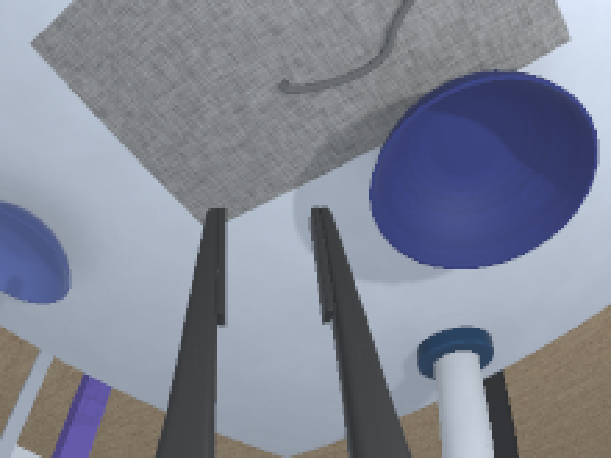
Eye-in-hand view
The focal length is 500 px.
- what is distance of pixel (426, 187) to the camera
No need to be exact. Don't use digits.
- thirty-eight centimetres
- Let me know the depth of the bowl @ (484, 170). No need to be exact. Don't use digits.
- thirty-eight centimetres
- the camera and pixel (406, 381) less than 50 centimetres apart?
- no
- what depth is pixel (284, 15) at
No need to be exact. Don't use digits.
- thirty centimetres
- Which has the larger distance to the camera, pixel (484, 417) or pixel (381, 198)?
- pixel (484, 417)
